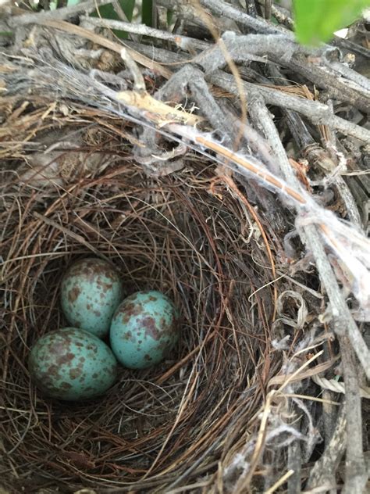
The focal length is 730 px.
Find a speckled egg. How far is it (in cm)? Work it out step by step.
Position in the image: (72, 365)
Endpoints: (29, 359), (116, 371)
Span in pixels = √((116 - 29)² + (371 - 359)²) = 88 px
Physical span ≈ 2.6 cm
Distance = focal length × physical span / span in pixels = 730 × 2.6 / 88 = 21.6 cm
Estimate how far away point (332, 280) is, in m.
0.177
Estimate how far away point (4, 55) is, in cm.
19.7
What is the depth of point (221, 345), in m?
0.222
